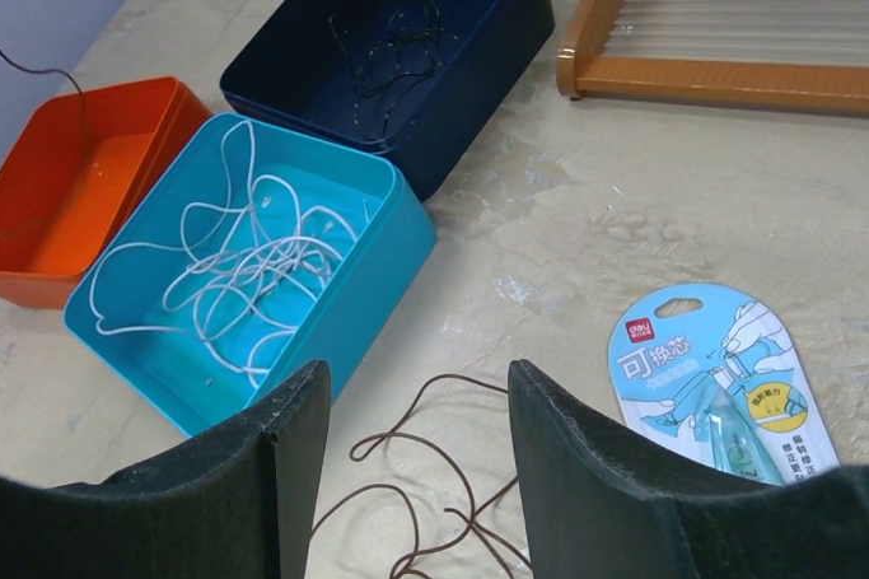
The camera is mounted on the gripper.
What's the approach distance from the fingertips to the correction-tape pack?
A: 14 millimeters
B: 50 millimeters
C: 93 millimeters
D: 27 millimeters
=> B: 50 millimeters
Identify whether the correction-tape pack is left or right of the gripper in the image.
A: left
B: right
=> B: right
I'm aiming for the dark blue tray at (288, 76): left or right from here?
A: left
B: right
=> A: left
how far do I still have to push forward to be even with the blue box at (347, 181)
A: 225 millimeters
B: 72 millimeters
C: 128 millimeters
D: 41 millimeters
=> A: 225 millimeters
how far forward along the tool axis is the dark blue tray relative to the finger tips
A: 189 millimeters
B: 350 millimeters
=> B: 350 millimeters
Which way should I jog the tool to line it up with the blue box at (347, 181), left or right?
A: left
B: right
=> A: left
